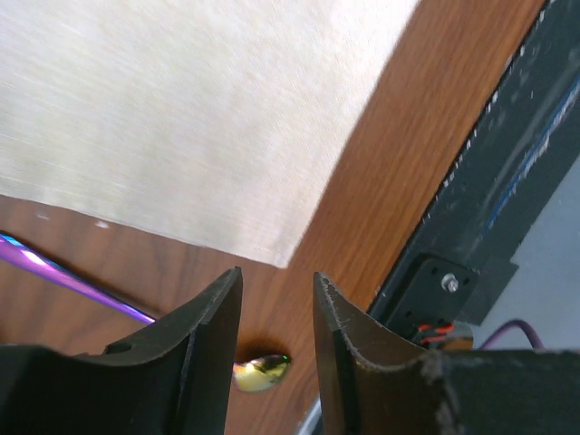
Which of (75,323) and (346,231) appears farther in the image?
(346,231)

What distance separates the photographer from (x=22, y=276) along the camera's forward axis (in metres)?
0.18

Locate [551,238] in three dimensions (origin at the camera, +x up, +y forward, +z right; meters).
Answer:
(-0.016, 0.313, 0.229)

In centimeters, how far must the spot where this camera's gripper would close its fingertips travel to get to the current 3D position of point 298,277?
9.2

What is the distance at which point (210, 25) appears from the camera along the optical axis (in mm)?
161

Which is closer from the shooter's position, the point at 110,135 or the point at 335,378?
the point at 335,378

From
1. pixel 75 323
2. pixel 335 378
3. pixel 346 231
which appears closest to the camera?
pixel 335 378

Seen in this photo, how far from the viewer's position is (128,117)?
0.16 meters

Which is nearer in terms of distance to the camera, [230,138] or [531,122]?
[230,138]

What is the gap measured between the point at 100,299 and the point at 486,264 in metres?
0.29

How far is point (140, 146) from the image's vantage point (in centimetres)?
17.0

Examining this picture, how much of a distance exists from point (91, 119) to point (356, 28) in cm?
13.8

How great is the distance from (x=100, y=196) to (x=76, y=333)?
0.284 feet

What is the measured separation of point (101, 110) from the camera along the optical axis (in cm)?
15.9

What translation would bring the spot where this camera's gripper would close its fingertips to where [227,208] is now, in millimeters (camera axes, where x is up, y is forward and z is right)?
(31, 51, -31)

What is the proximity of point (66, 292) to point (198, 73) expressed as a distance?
13.4 centimetres

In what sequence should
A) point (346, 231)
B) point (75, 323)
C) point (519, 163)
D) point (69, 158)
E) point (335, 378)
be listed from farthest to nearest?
1. point (519, 163)
2. point (346, 231)
3. point (75, 323)
4. point (69, 158)
5. point (335, 378)

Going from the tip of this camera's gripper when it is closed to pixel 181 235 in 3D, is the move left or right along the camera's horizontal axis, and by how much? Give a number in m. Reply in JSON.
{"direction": "left", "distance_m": 0.055}

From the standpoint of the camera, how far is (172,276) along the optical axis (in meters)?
0.21

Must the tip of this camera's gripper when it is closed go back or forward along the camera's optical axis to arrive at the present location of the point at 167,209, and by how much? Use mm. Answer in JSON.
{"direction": "forward", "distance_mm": 39}

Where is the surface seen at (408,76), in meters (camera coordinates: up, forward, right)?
(0.085, 0.208, 0.067)

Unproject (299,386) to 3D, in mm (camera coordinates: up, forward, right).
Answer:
(-134, 283, 3)

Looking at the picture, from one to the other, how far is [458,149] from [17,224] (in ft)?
0.86

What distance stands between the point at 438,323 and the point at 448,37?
0.728 feet

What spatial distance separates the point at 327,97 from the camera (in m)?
0.19

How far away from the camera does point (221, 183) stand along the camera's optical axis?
0.631 ft

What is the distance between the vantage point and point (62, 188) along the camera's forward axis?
0.17 meters
